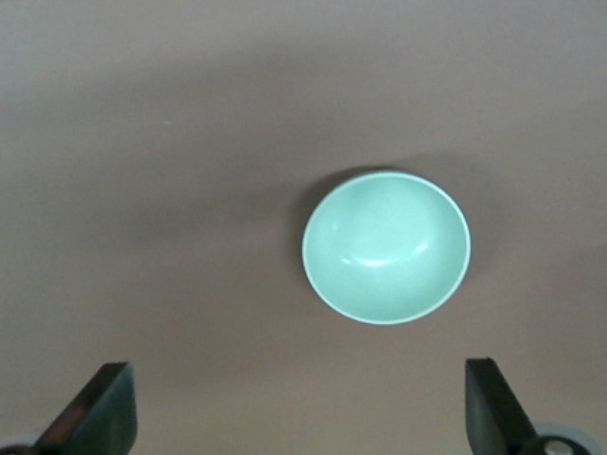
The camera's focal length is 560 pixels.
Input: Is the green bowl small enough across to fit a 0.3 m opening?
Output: Yes.
